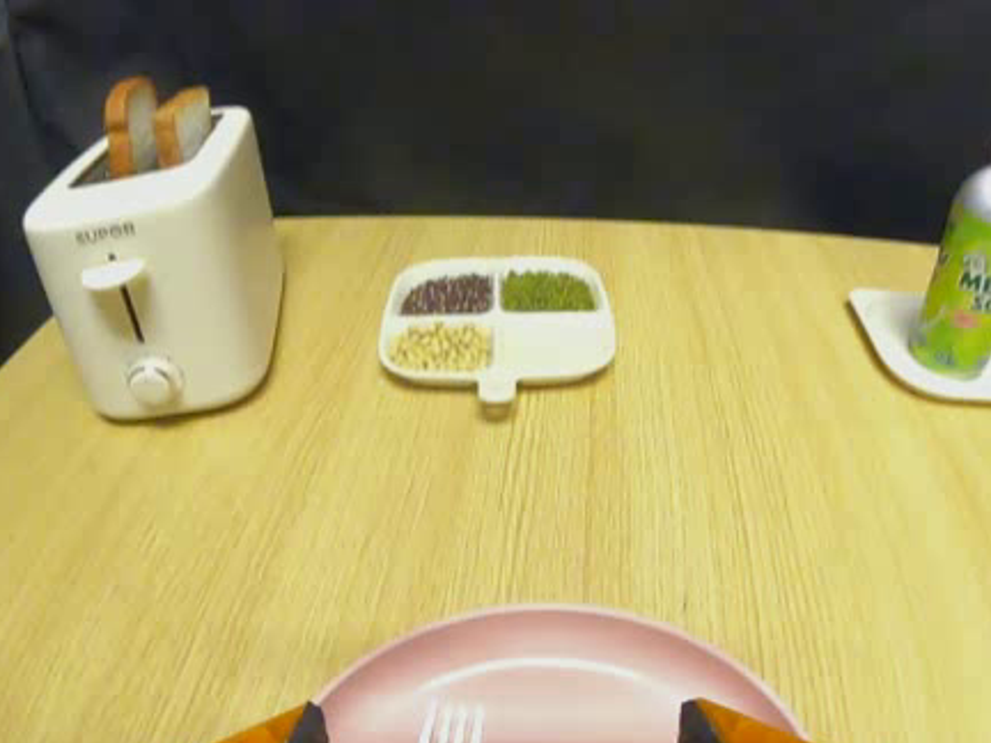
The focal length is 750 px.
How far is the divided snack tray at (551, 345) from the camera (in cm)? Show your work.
Actual size ~ 16.1 cm
Opposite edges: (379, 329), (613, 329)
Apparent size = 613 - 379 = 234 px
Depth = focal length * actual size / apparent size = 750 * 16.1 / 234 = 51.6 cm
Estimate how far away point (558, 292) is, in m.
0.55
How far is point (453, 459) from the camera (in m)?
0.42
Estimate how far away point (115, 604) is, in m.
0.33
